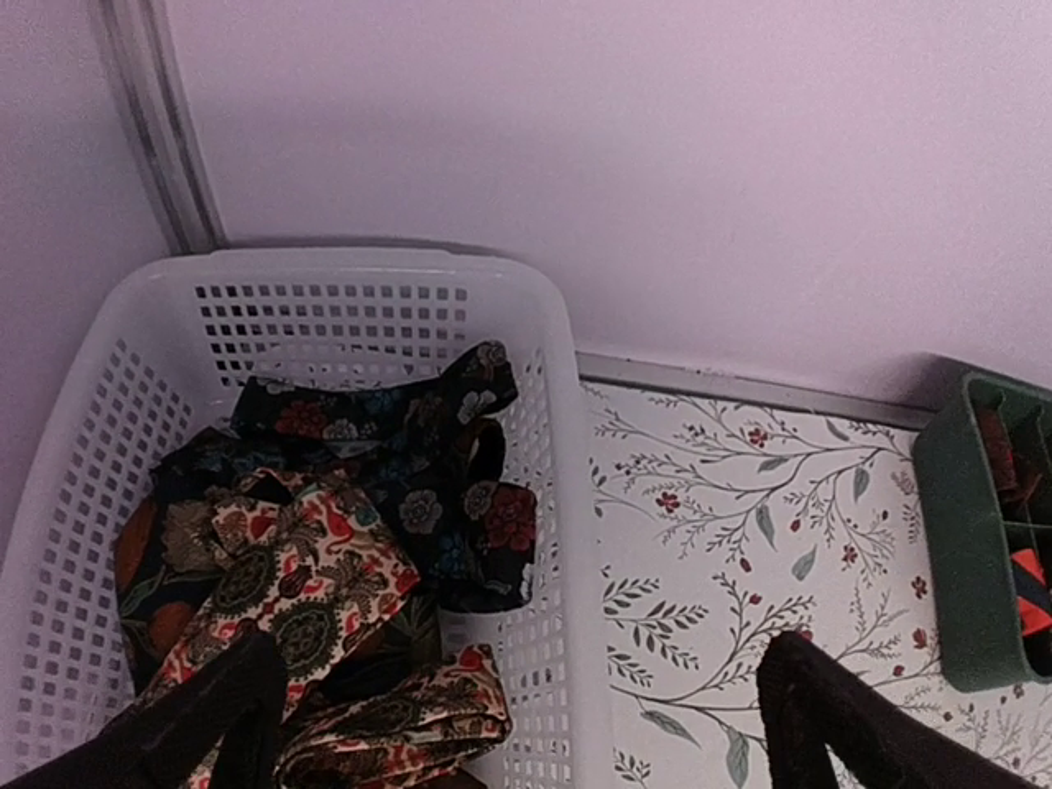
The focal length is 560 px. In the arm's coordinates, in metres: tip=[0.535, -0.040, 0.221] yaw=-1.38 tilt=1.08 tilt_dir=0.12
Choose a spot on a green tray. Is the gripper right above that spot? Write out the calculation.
Green tray: at (973, 538)
Spot straight below the gripper: (480, 709)
Gap right in the image ~ 0.328 m
Gap up in the image ~ 0.071 m
Image right, in the arm's axes = (cos(yaw), sin(yaw)) = (cos(-1.38), sin(-1.38)) = (0.190, -0.982)
Image up, in the arm's axes = (-sin(yaw), cos(yaw)) = (0.982, 0.190)
Move = gap right * image right + gap up * image up = 0.328 * (0.190, -0.982) + 0.071 * (0.982, 0.190) = (0.132, -0.309) m
Target = tip + move = (0.535, -0.040) + (0.132, -0.309) = (0.667, -0.349) m
Length of the move = sqrt(0.132**2 + (-0.309)**2) = 0.336 m
Lined up (within 0.02 m)? 0.336 >= 0.02, so no
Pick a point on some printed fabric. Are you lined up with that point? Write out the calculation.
Printed fabric: at (415, 735)
Spot straight below the gripper: (480, 709)
Gap right in the image ~ -0.027 m
Gap up in the image ~ -0.013 m
Image right, in the arm's axes = (cos(yaw), sin(yaw)) = (cos(-1.38), sin(-1.38)) = (0.190, -0.982)
Image up, in the arm's axes = (-sin(yaw), cos(yaw)) = (0.982, 0.190)
Move = gap right * image right + gap up * image up = -0.027 * (0.190, -0.982) + (-0.013) * (0.982, 0.190) = (-0.018, 0.024) m
Target = tip + move = (0.535, -0.040) + (-0.018, 0.024) = (0.517, -0.016) m
Length of the move = sqrt((-0.018)**2 + 0.024**2) = 0.030 m
Lined up (within 0.02 m)? 0.030 >= 0.02, so no
